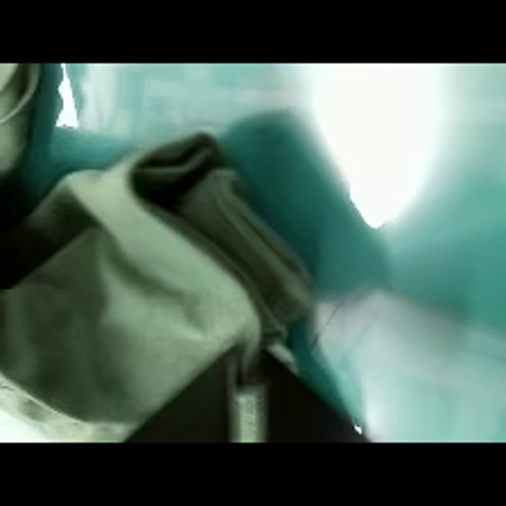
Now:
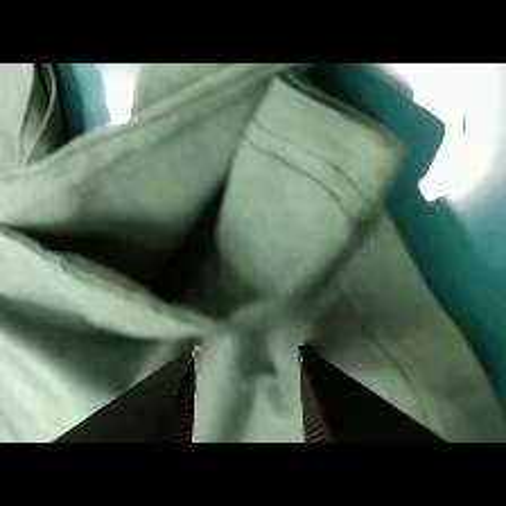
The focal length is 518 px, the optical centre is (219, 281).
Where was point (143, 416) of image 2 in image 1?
on the gripper
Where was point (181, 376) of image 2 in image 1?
on the gripper
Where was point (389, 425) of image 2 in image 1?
on the gripper
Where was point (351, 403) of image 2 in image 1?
on the gripper
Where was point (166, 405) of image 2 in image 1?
on the gripper
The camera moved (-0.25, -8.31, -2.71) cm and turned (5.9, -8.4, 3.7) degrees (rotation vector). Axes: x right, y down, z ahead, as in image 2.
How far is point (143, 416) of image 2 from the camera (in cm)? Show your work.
Match in image 1: it moves with the camera, so can't triangulate
Depth by eye ≈ 11.7 cm
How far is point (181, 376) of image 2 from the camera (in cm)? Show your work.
Match in image 1: it moves with the camera, so can't triangulate
Depth by eye ≈ 14.2 cm
